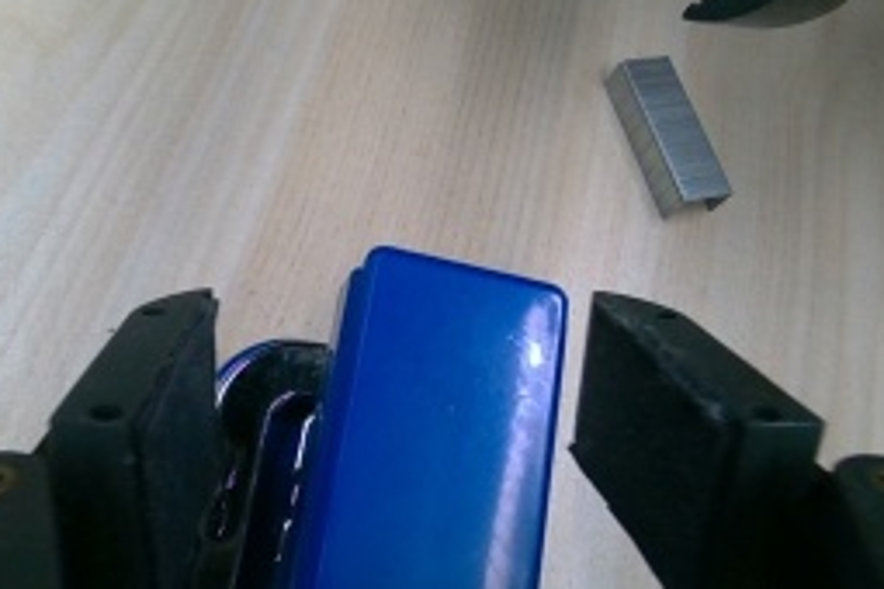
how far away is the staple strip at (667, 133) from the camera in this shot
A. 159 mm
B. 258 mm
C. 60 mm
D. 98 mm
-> A.
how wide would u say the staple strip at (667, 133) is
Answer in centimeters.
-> 1.5 cm
